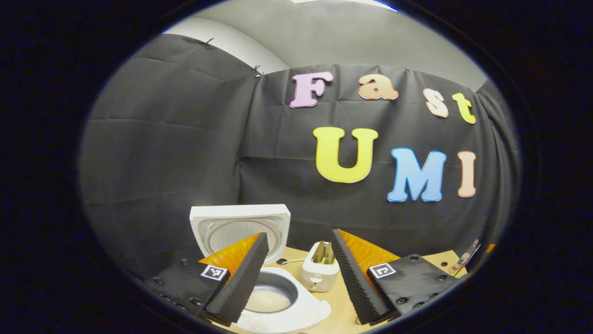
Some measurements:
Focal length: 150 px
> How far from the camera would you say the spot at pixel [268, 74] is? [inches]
39.8
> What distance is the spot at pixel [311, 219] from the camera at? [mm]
820
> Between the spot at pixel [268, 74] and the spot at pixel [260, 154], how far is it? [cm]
81.9
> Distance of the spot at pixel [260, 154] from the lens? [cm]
95.9
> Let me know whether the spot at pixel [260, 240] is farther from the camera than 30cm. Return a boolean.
false
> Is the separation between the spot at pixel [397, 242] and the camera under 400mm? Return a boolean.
false
